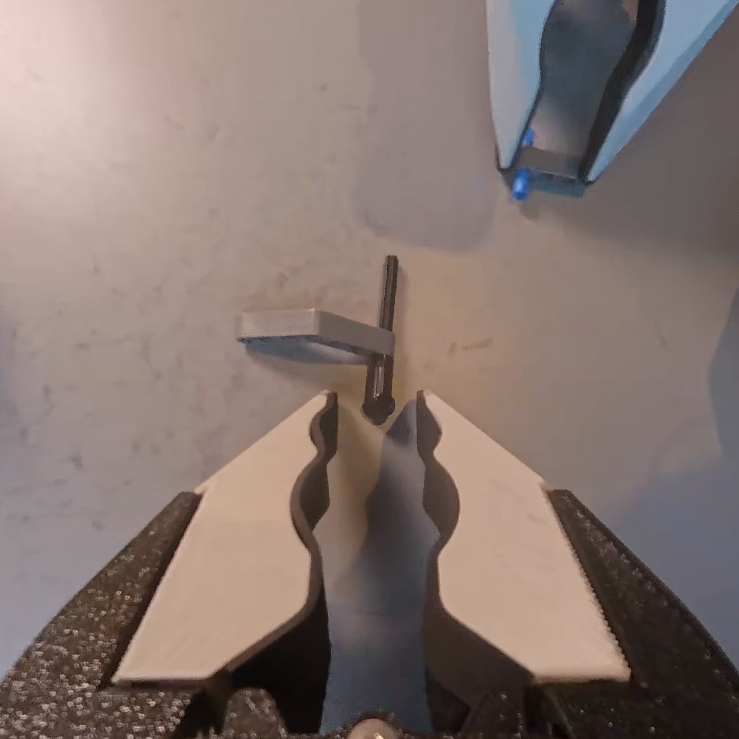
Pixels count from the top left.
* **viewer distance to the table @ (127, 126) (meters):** 0.173
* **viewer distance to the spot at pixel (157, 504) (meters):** 0.145
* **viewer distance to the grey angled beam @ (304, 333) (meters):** 0.141
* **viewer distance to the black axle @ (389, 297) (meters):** 0.163
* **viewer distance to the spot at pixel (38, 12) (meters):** 0.179
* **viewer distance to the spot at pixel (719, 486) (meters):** 0.162
